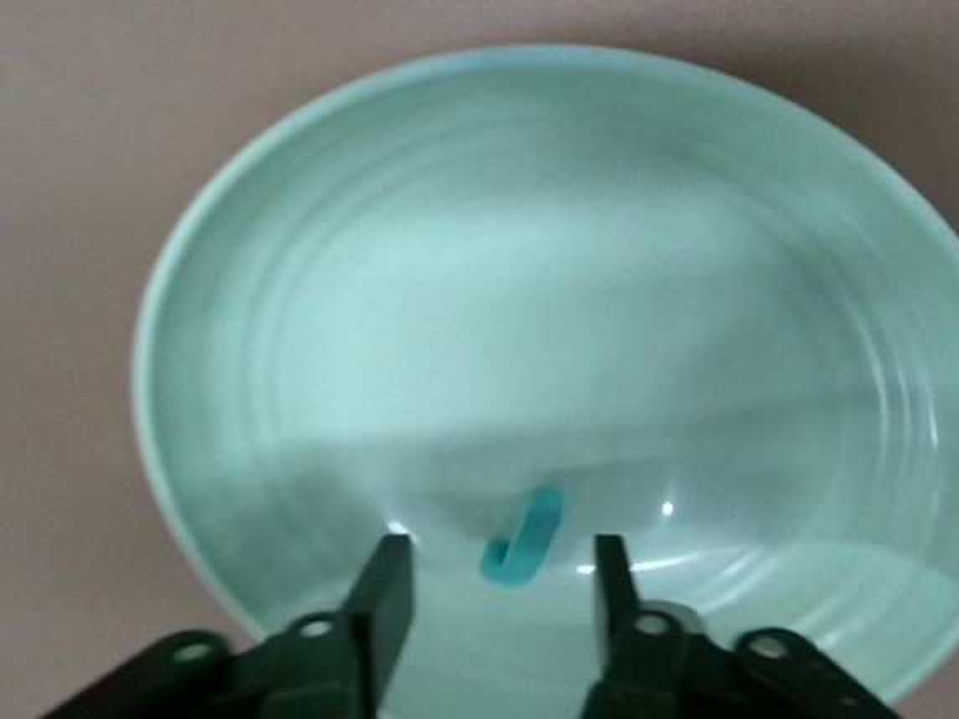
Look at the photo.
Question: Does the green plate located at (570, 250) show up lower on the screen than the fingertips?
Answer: No.

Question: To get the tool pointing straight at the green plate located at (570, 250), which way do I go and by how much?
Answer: 1.7 cm right, 8.0 cm up.

